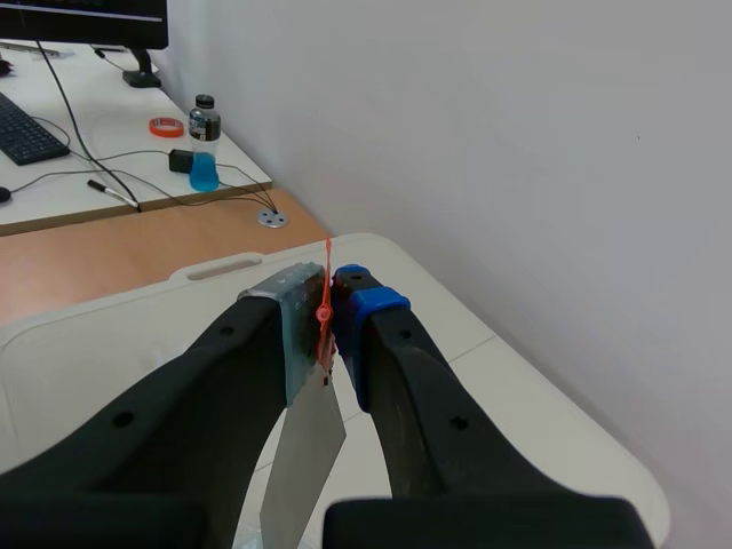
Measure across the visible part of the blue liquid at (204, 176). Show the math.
Physical size ≈ 8.9 cm
Edge pixels: (204, 153), (204, 191)
Size in pixels = 191 − 153 = 38 px
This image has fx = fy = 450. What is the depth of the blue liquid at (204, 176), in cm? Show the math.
Depth = focal length × physical size ÷ size in pixels = 450 × 8.9 ÷ 38 = 105.4 cm
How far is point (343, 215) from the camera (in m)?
1.02
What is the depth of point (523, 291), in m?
0.73
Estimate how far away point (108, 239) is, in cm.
89.4
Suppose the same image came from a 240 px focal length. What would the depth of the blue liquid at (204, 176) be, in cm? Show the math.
Depth = focal length × physical size ÷ size in pixels = 240 × 8.9 ÷ 38 = 56.2 cm
